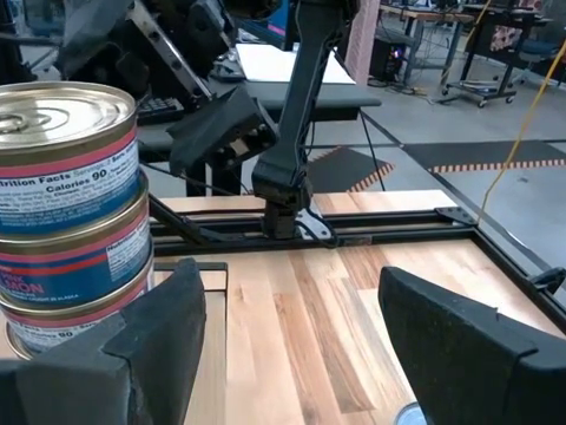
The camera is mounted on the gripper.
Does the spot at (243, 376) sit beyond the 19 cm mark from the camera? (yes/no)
yes
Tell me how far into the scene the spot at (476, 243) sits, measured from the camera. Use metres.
Depth: 0.726 m.
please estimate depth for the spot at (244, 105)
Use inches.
It's roughly 9.4 in from the lens.
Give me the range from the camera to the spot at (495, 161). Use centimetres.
325.2 cm, roughly.
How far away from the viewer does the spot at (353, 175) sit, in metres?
I'd estimate 2.764 m.
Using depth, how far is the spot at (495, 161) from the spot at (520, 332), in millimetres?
It comes to 3644 mm.
